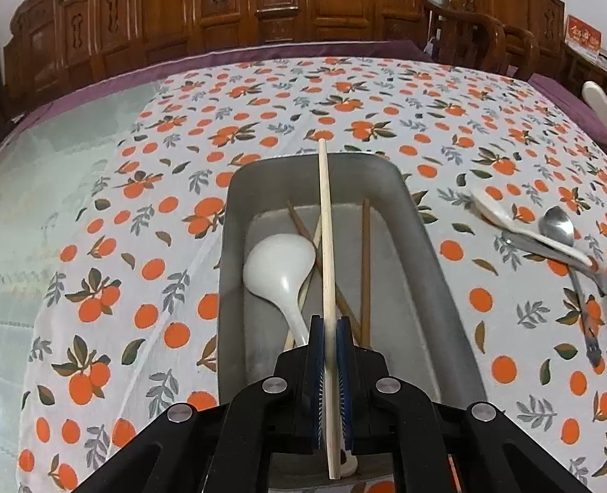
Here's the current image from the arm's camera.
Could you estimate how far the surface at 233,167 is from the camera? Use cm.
30.6
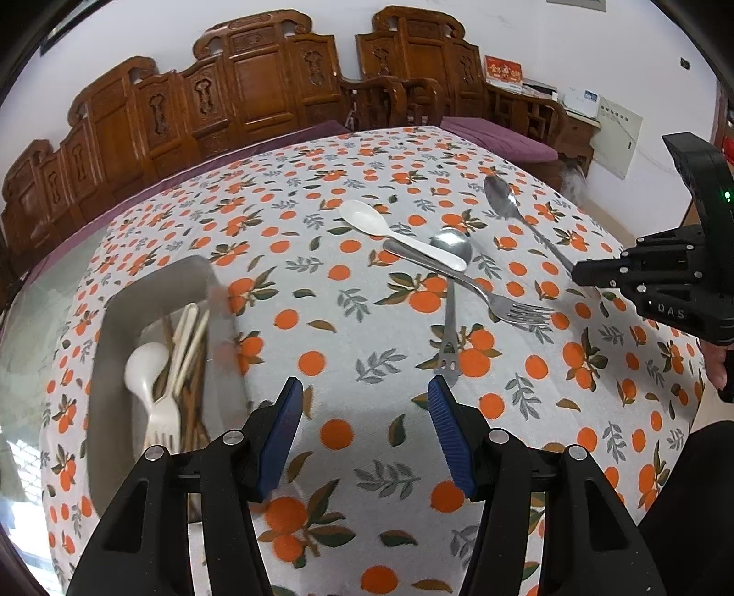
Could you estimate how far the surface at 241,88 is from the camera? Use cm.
81.6
